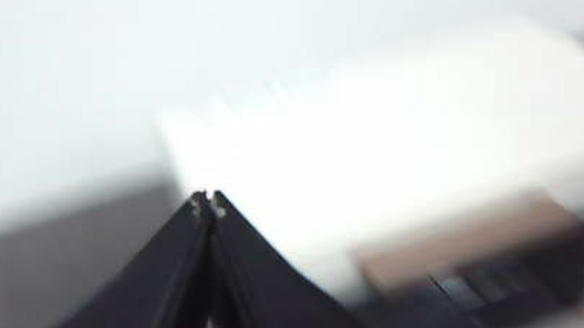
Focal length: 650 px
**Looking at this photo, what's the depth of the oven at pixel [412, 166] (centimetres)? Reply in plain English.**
44.4 centimetres, roughly.

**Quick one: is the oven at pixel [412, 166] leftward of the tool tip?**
Nope

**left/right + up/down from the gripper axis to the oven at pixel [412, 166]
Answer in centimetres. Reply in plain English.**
Move 13.8 centimetres right and 13.9 centimetres down.

